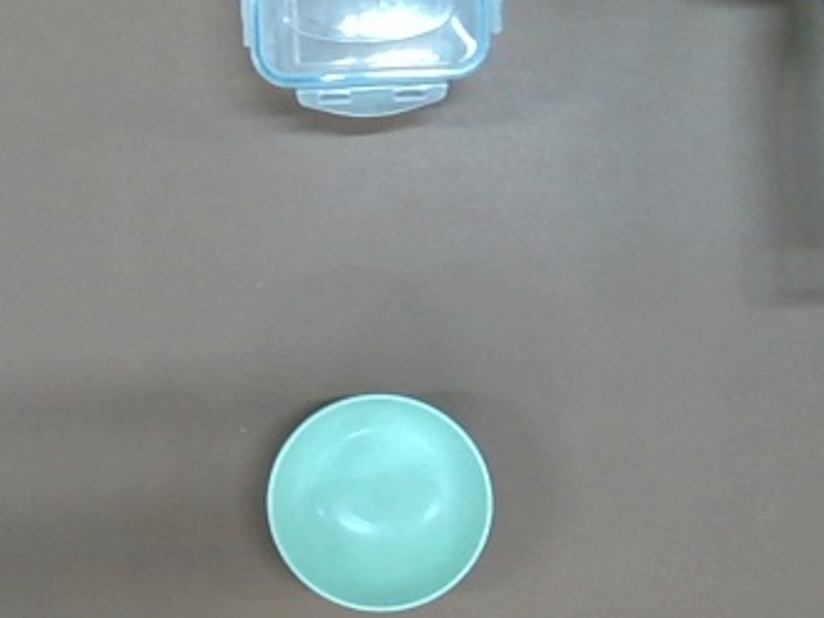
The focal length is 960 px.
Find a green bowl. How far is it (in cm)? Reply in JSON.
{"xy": [378, 500], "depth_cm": 62.3}
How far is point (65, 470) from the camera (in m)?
0.637
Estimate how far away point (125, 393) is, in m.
0.628
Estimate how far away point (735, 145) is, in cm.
58.4
